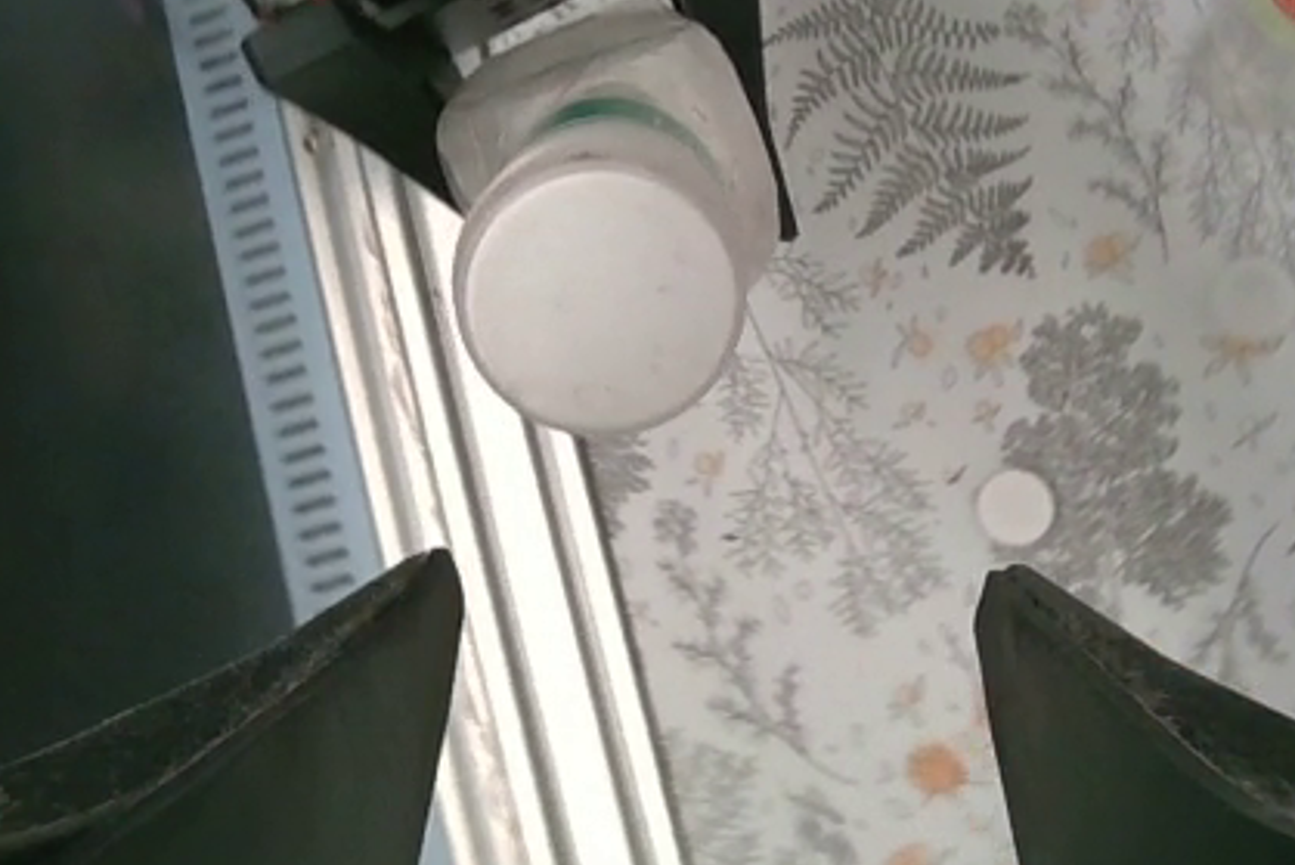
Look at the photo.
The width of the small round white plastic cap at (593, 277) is 3.8 cm.
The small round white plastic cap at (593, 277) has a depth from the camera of 16.0 cm.
